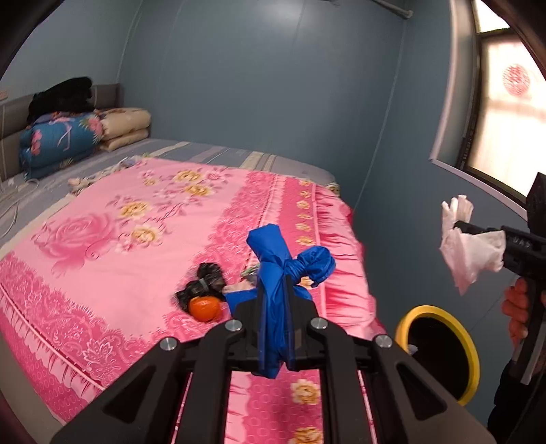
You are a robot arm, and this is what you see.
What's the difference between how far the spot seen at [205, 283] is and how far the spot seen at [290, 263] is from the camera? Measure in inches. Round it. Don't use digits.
ten inches

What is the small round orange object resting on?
It is resting on the pink floral bedspread.

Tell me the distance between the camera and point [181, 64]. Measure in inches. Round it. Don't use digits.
fifty-two inches

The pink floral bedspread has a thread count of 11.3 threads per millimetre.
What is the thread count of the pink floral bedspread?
11.3 threads per millimetre

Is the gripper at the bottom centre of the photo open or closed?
The gripper is closed on a piece of blue material.

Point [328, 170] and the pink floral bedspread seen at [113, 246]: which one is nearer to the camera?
the pink floral bedspread seen at [113, 246]

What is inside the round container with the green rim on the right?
The rim is yellow, not green; its interior looks dark.

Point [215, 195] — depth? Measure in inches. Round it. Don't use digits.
thirty-one inches

